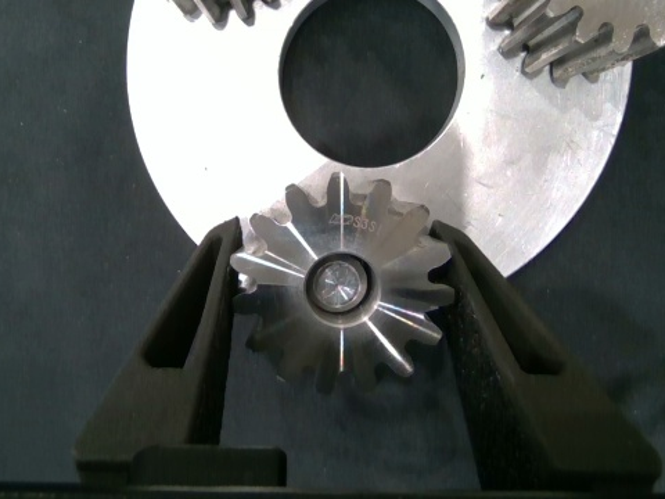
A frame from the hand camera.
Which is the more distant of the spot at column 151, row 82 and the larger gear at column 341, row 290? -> spot at column 151, row 82
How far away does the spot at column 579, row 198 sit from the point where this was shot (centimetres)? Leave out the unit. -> 13.2
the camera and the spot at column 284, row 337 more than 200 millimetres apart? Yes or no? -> no
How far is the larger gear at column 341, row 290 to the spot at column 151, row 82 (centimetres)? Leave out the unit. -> 8.1
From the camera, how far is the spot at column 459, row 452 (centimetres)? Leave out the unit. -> 15.2
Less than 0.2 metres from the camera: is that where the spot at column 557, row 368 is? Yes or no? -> yes
